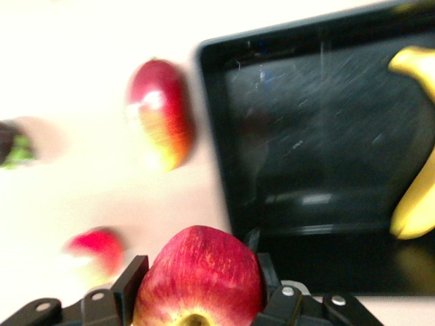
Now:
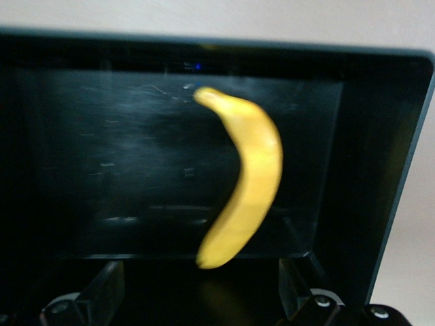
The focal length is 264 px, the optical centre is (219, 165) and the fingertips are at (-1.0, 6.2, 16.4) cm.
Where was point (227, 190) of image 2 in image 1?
[419, 155]
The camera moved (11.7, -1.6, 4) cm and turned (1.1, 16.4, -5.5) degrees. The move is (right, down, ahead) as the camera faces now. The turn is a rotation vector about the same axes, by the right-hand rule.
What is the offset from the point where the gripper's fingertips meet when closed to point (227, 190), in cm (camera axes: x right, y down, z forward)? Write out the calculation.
In image 1: (419, 155)
Lens distortion: small
Without the rotation = (419, 155) rotated by (-1.1, -16.4, 5.5) degrees = (319, 174)
Shift in x = 319 − 227 = 92 px
Pixels from centre = 319 − 219 = 100 px
Depth = (focal length × move right − pixels from centre × move ahead) / shift = (264 × 11.7 − 100 × 4) / 92 = (3088.8 − 400) / 92 = 2688.8 / 92 = 29.2 cm
Right of the camera = (x − centre x) × depth / focal length = (227 − 219) × 29.2 / 264 = 0.9 cm
Down from the camera = (y − centre y) × depth / focal length = (190 − 165) × 29.2 / 264 = 2.8 cm
Offset = (right, down, depth) − fingertips = (0.9, 2.8, 29.2) − (-1.0, 6.2, 16.4) = (1.9, -3.4, 12.8) cm
If I closed now, would that point be between the fingertips? no
